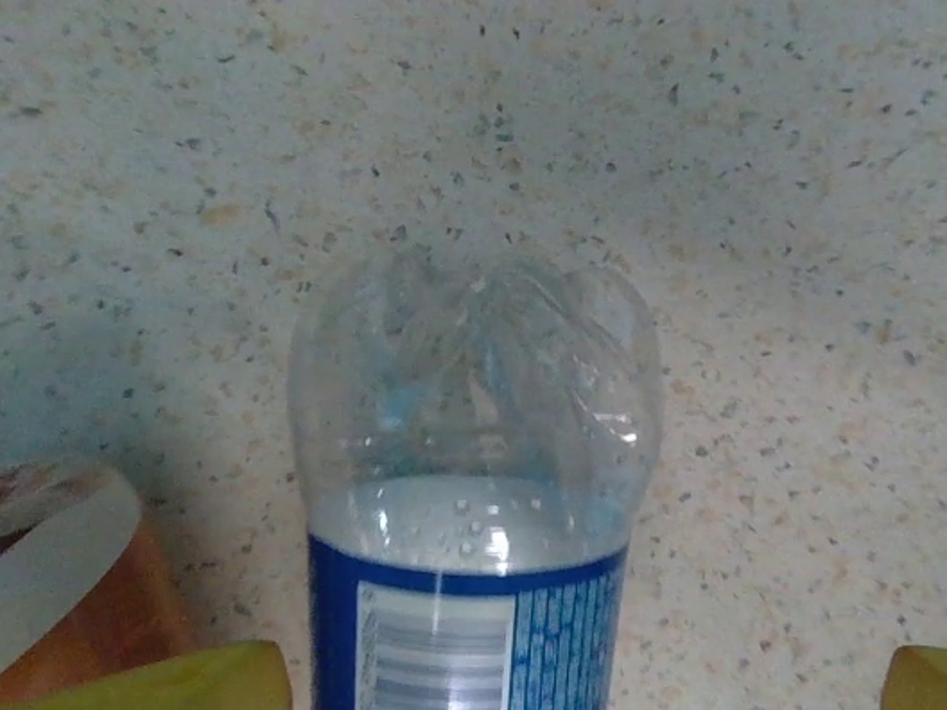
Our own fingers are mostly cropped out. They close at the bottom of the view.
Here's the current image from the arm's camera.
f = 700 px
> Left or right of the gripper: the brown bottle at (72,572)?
left
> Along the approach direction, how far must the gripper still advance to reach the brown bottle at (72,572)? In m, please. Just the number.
0.014
